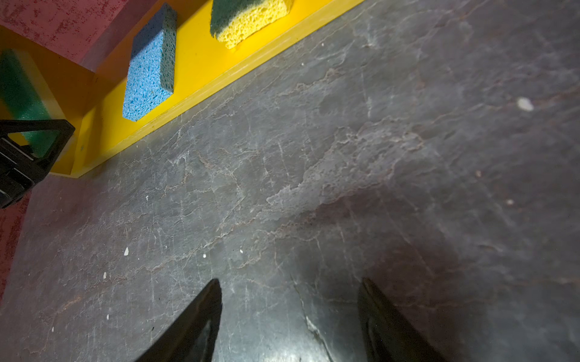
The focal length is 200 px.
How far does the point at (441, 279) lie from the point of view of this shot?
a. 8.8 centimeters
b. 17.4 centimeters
a.

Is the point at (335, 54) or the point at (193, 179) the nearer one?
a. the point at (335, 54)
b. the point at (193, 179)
a.

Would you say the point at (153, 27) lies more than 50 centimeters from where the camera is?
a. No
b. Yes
a.

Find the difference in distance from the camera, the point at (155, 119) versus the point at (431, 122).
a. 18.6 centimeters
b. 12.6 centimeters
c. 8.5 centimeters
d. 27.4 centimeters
b.

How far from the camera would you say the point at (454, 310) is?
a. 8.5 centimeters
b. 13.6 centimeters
a.

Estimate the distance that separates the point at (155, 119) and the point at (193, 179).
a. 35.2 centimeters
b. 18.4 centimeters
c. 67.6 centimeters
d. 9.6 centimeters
d.

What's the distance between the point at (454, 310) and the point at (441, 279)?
1.1 centimeters

